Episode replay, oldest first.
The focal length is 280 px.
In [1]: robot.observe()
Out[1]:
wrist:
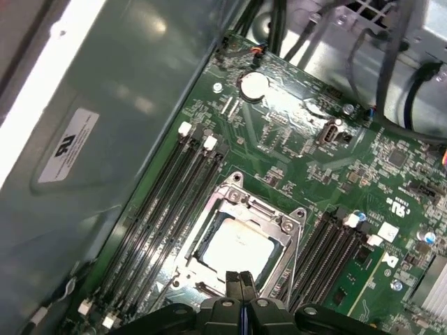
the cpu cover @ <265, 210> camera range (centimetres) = 21
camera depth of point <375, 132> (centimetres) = 21
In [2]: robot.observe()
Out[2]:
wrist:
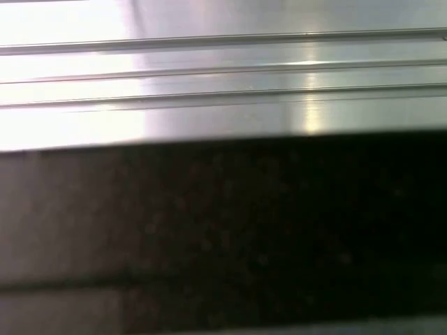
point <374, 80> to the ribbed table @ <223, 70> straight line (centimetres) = 10
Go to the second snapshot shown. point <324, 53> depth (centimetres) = 19
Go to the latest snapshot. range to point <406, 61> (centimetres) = 19
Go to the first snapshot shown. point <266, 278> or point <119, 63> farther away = point <266, 278>
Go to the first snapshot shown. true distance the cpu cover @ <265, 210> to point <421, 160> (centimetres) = 13
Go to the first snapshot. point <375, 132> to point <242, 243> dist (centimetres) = 13
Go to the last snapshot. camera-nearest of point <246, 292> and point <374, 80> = point <246, 292>
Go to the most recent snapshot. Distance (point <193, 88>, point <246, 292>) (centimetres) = 13
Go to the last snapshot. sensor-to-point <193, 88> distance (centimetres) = 19
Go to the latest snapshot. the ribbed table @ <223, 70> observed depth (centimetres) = 19
